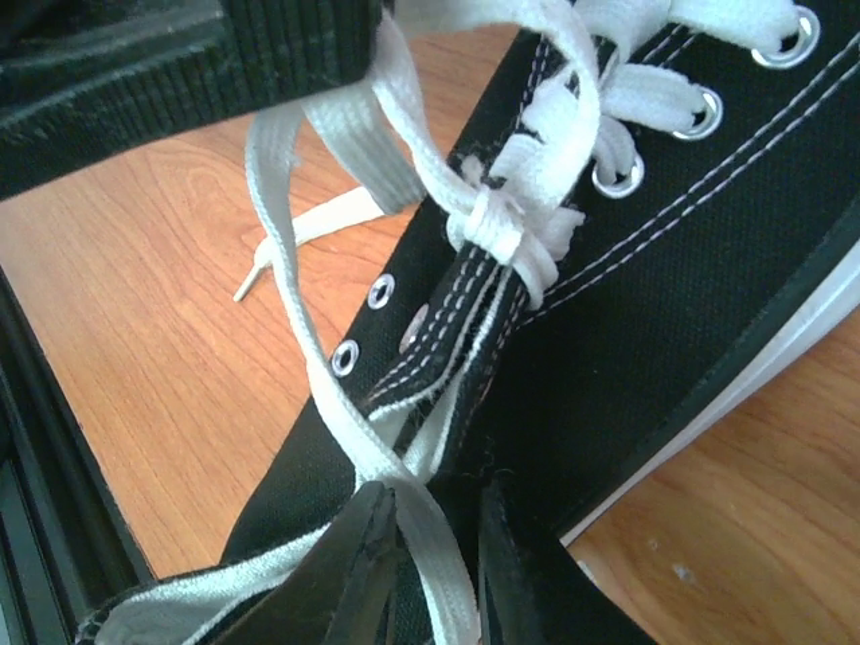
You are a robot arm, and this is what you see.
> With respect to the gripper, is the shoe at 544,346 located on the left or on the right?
Pretty sure it's right.
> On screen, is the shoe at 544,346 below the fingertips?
No.
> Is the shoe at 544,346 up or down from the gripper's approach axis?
Shift up.
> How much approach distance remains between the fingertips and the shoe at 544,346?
About 0.9in along the axis.
